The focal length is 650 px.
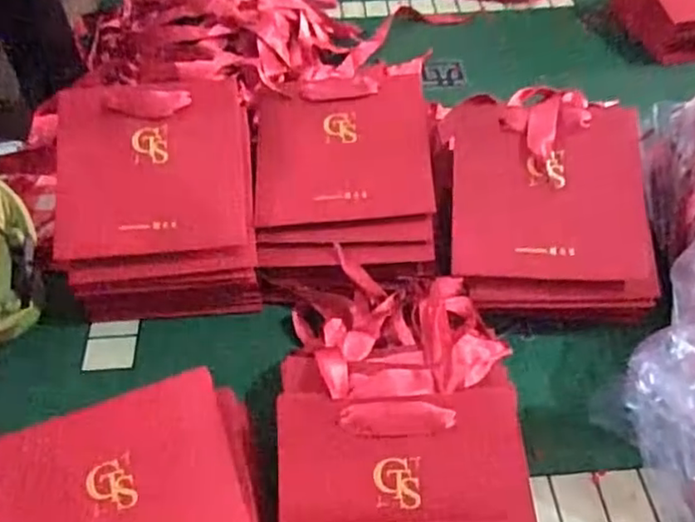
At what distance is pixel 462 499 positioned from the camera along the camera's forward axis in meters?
0.38

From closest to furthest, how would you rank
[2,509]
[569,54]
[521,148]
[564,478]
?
[2,509] → [564,478] → [521,148] → [569,54]

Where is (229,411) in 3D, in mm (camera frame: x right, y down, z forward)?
(-75, 96, 418)

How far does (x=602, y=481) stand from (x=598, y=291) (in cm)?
13.3

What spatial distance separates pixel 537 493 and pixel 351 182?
263 millimetres

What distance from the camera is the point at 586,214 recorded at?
0.49m

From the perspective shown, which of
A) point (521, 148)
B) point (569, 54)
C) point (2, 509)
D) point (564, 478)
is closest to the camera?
point (2, 509)

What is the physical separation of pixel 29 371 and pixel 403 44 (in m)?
0.56

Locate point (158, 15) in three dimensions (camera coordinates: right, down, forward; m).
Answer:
(-0.204, -0.265, 0.705)

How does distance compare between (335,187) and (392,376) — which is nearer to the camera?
(392,376)

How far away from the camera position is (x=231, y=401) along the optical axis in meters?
0.43

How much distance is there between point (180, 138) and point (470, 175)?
22.5cm

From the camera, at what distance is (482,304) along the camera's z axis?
503 millimetres

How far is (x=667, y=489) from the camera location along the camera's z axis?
16.33 inches

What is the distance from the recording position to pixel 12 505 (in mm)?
372

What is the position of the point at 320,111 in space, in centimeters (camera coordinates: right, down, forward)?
(-2.2, -12.4, 54.3)

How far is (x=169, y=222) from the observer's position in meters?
0.49

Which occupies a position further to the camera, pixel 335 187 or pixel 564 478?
pixel 335 187

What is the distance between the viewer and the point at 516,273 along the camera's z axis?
488mm

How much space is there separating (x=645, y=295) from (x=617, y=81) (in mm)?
413

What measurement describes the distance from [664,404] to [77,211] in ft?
1.37

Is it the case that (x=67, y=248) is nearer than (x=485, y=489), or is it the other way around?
(x=485, y=489)

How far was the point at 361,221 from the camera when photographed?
0.51m
